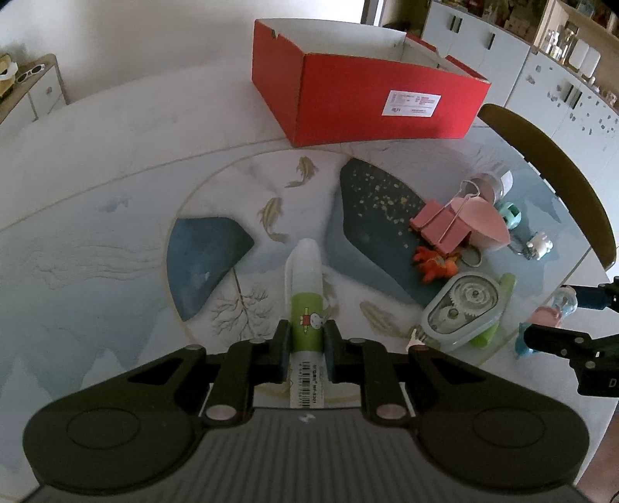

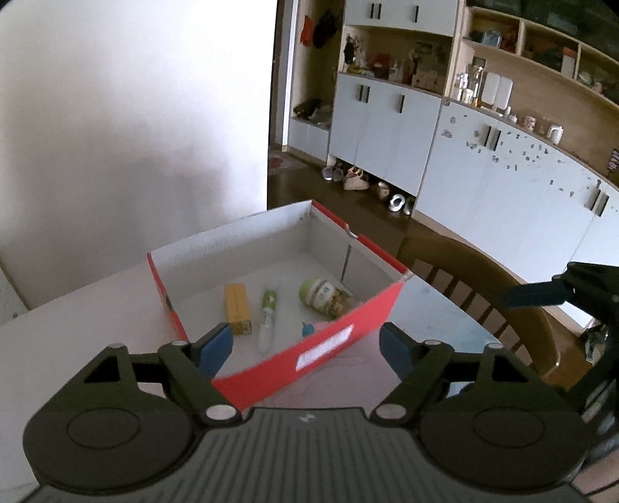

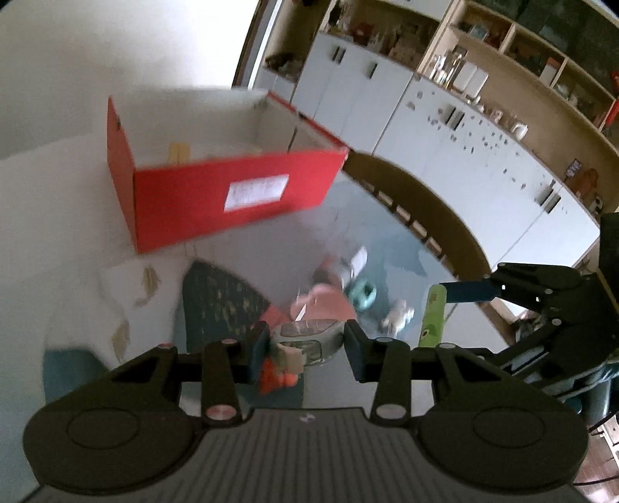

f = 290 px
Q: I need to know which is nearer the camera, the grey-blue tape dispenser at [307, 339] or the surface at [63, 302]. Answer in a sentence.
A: Looking at the grey-blue tape dispenser at [307, 339] and the surface at [63, 302], the camera sits closer to the grey-blue tape dispenser at [307, 339].
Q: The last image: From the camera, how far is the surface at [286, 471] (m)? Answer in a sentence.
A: In camera coordinates, the surface at [286, 471] has a depth of 0.041 m.
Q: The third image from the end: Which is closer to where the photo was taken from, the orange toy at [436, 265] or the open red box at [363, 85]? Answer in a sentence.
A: Between the open red box at [363, 85] and the orange toy at [436, 265], the nearer to the camera turns out to be the orange toy.
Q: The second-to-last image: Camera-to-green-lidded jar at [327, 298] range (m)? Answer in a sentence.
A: Seen from the camera, the green-lidded jar at [327, 298] lies at a depth of 0.387 m.
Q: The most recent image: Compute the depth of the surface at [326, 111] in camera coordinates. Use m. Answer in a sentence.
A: Looking through the camera, the surface at [326, 111] is about 2.148 m away.
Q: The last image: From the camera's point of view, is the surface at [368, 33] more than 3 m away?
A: nope
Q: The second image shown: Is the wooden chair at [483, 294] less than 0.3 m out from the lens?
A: nope
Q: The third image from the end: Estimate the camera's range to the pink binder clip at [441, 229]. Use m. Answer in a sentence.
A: Seen from the camera, the pink binder clip at [441, 229] lies at a depth of 0.217 m.
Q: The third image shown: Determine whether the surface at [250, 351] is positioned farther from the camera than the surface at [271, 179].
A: nope
